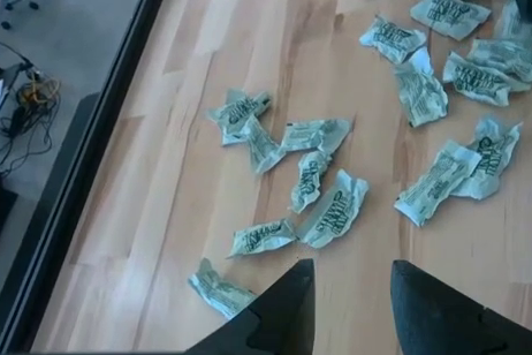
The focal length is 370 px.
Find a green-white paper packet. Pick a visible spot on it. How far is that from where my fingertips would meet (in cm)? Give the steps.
Where the fingertips would meet: pixel (354, 276), depth ≈ 11.0 cm
Green-white paper packet: pixel (456, 160), depth ≈ 22.8 cm
Ahead = object depth − fingertip depth = 22.8 − 11.0 = 11.8 cm
Right of the fingertips ≈ 7.4 cm
Down from the fingertips ≈ -5.0 cm
Distance = √(ahead² + right² + down²) = √(11.8² + 7.4² + (-5.0)²) = 14.8 cm
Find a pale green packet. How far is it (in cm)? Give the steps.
Position in the image: (496, 138)
Opposite edges: (470, 197), (502, 122)
Apparent size = √((502 − 470)² + (197 − 122)²) = 82 px
Real size ≈ 5.1 cm
Depth = focal length × real size ÷ apparent size = 370 × 5.1 ÷ 82 = 23.0 cm
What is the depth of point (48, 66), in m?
2.586
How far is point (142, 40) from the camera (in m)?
0.470
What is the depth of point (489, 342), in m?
0.061
